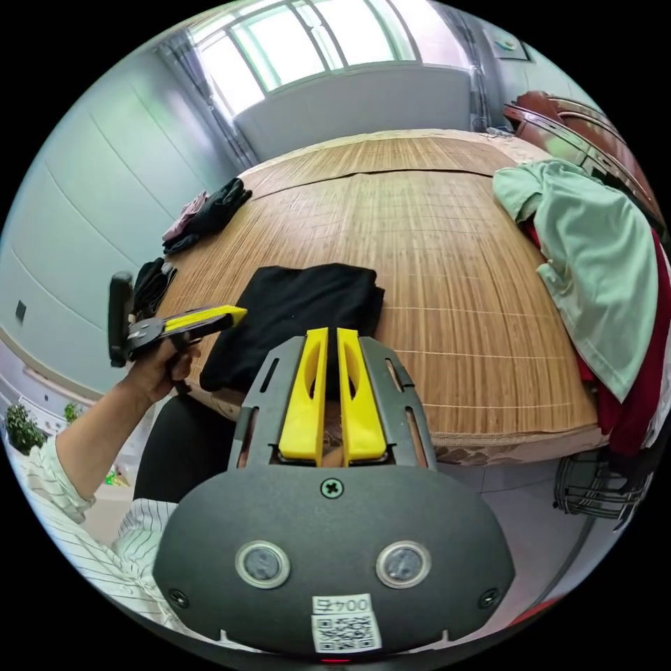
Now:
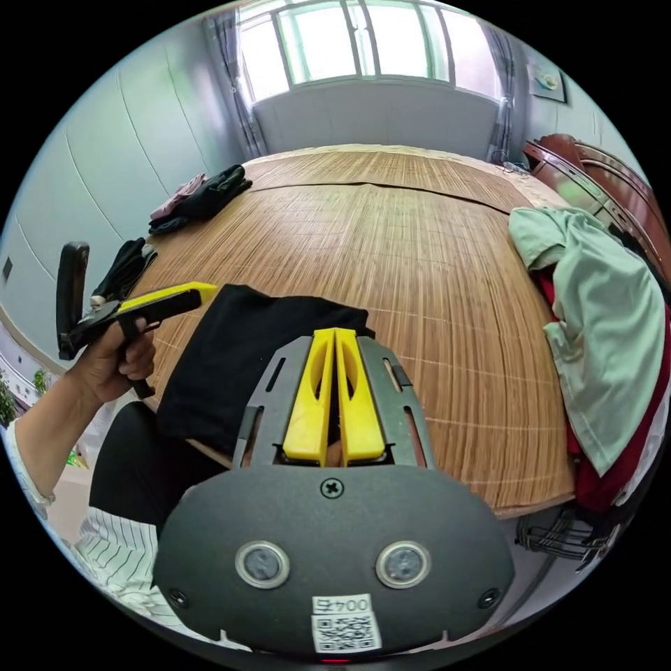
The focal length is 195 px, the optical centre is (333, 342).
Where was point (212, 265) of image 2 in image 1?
[234, 268]
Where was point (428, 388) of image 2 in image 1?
[432, 330]
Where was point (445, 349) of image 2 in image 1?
[444, 297]
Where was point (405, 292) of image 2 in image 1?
[403, 258]
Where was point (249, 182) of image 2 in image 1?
[250, 192]
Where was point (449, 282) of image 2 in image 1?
[441, 245]
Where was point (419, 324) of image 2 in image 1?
[418, 281]
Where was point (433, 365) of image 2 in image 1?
[434, 311]
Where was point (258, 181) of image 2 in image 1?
[258, 189]
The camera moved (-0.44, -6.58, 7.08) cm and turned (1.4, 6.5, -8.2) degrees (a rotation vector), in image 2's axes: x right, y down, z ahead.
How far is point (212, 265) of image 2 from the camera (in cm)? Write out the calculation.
Match in image 1: (234, 268)
Lens distortion: too large to triangulate
Depth by eye: about 54.3 cm
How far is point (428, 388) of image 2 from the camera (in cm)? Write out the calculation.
Match in image 1: (432, 330)
Lens distortion: too large to triangulate
Depth by eye: about 29.3 cm
